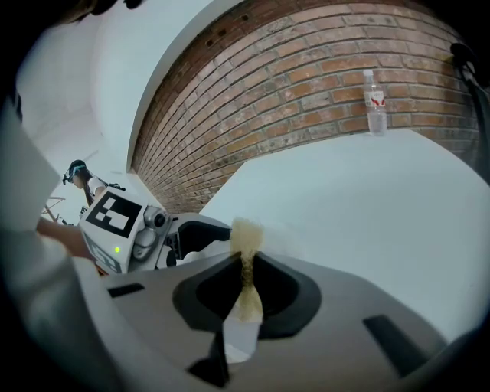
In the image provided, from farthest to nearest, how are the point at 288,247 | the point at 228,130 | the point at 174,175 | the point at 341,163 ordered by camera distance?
the point at 174,175 → the point at 228,130 → the point at 341,163 → the point at 288,247

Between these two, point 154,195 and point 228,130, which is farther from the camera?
point 154,195

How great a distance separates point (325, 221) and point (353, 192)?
0.09 metres

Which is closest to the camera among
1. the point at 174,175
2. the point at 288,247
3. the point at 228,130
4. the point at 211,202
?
the point at 288,247

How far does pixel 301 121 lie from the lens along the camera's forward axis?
399 mm

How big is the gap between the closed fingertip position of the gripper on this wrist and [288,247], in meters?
0.08

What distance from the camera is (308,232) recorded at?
0.512 feet

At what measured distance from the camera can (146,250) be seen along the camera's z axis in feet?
0.31

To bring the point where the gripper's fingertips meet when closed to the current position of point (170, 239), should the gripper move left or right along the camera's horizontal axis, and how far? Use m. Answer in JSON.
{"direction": "left", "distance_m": 0.112}

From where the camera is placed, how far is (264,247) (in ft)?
0.56

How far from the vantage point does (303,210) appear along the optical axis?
0.20 meters

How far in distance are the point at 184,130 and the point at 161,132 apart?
12.68 inches

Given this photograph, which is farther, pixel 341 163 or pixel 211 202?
pixel 211 202

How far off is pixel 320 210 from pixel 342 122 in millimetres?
428

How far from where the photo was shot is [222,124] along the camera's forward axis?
21.23 inches

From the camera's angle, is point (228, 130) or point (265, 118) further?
point (228, 130)

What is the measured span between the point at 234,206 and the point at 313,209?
194 millimetres

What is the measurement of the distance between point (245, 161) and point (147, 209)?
1.878 feet

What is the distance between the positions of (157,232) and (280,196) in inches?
9.23

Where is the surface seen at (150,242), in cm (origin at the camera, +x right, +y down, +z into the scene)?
(-11.0, 5.3, 10.3)

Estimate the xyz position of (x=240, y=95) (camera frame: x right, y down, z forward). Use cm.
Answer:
(-3.6, -44.7, 41.5)

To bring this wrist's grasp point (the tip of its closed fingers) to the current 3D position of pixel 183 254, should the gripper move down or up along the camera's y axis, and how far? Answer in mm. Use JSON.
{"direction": "down", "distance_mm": 51}

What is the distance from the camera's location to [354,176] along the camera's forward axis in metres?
0.19

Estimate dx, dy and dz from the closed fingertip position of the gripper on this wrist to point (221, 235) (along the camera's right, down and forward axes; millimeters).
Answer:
(-37, 12, 79)

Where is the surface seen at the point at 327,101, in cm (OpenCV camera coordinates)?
(29.5, -35.8, 30.8)

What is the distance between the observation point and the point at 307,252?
0.444 ft

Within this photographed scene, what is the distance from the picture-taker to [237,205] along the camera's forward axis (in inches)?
12.00
